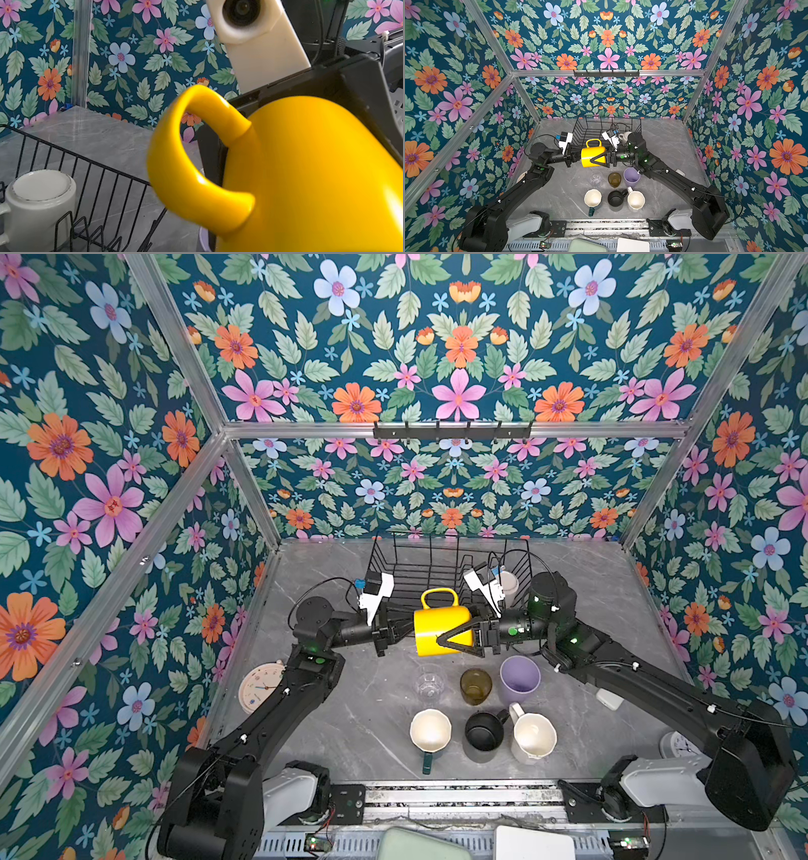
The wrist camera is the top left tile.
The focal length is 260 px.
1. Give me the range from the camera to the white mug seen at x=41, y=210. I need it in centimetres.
36.2 centimetres
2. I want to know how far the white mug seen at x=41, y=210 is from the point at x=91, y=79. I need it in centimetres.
58.2 centimetres
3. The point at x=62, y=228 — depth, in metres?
0.399 metres
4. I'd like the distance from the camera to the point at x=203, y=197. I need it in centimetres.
7.6 centimetres
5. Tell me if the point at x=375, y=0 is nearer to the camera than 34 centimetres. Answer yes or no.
no
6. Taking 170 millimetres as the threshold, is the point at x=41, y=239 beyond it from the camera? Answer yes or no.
yes
